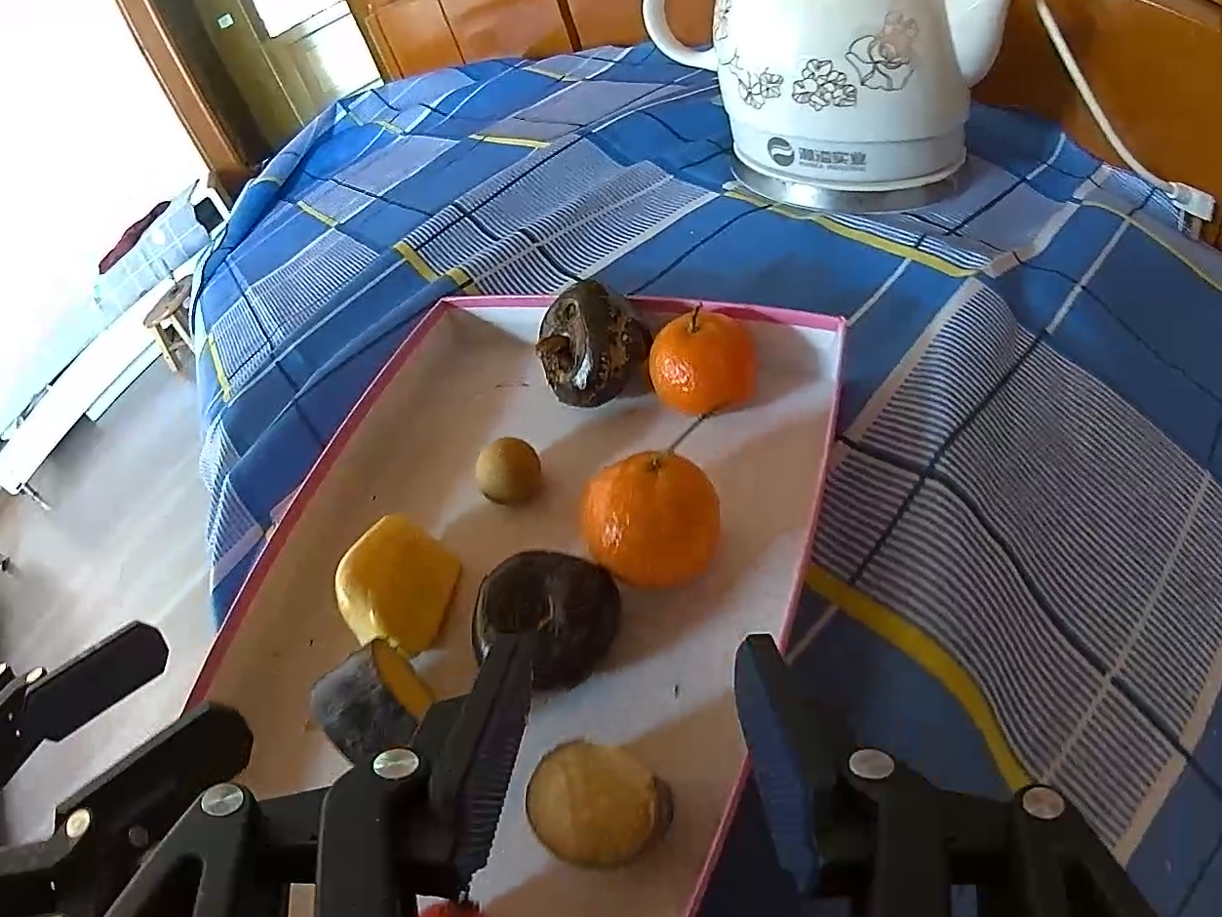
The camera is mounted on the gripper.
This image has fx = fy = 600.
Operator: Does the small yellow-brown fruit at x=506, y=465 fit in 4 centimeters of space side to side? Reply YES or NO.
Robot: YES
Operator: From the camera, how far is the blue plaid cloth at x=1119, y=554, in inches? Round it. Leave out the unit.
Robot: 6
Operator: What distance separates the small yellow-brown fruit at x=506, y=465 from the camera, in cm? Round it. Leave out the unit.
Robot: 21
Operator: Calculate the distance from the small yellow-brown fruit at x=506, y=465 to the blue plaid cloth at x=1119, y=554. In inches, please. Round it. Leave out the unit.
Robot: 9
